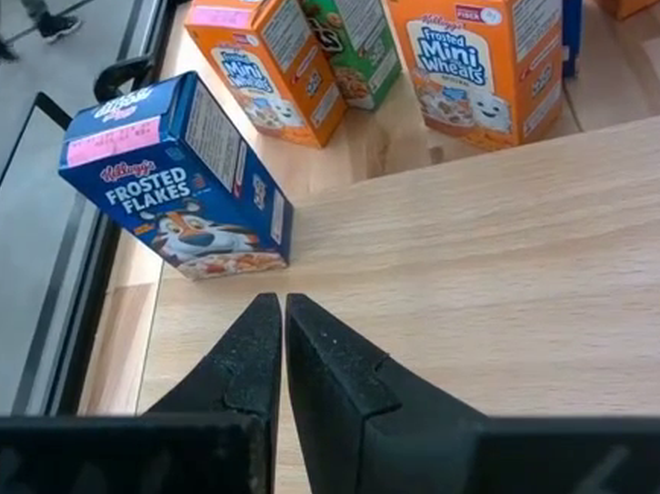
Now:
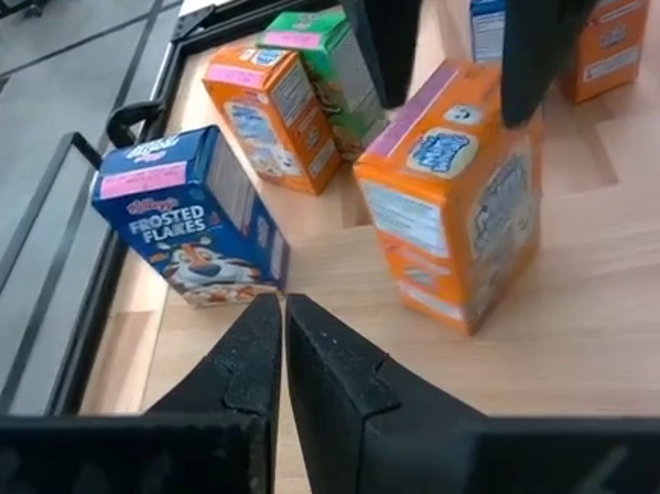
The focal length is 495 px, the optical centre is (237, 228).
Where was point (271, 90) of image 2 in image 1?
[261, 30]
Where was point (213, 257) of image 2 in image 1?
[204, 225]
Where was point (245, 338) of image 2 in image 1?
on the gripper
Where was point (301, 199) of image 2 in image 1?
[305, 153]
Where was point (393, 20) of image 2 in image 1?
moved
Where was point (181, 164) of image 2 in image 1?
[154, 120]
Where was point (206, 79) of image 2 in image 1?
[189, 24]
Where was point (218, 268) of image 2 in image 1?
[211, 236]
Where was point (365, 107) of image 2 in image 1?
[372, 42]
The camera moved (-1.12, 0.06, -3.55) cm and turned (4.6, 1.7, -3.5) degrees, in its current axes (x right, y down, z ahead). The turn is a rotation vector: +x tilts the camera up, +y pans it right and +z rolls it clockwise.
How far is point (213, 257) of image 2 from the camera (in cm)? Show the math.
Match in image 1: (204, 225)
Lens distortion: small
Without the rotation = (204, 225) rotated by (-4.6, -1.7, 3.5) degrees = (188, 262)
Parallax in x = 188 − 213 = -25 px
Pixels from centre = 188 − 237 = -49 px
Depth = (focal length × move right − pixels from centre × move ahead) / parallax = (495 × (-1.12) − (-49) × (-3.55)) / (-25) = (-554.4 − 173.95) / (-25) = -728.35 / (-25) = 29.1 cm
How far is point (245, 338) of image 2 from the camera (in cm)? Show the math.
Match in image 1: it moves with the camera, so can't triangulate
Depth by eye ≈ 8.1 cm
